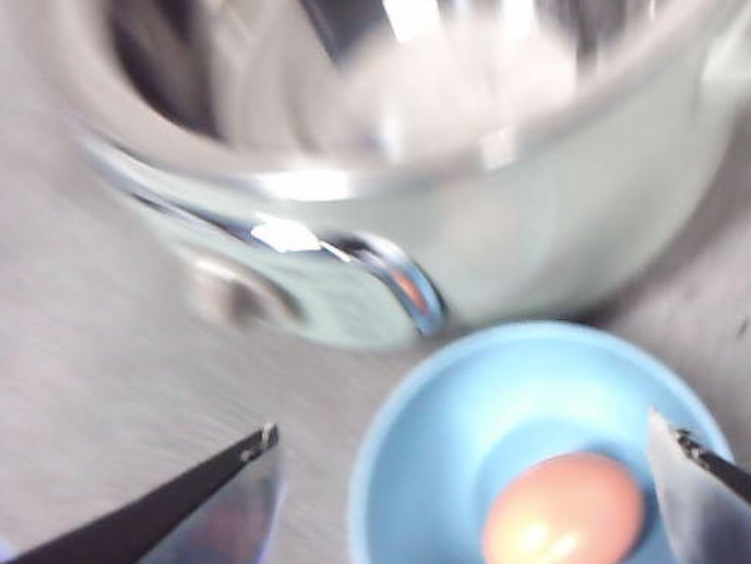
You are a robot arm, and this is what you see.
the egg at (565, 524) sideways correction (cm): right by 3.1
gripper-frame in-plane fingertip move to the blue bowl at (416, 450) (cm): left by 1.9, down by 6.0
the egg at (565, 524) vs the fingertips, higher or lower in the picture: lower
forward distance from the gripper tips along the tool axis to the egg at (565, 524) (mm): 66
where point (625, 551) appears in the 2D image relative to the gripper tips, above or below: below
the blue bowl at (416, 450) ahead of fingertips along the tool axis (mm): 91
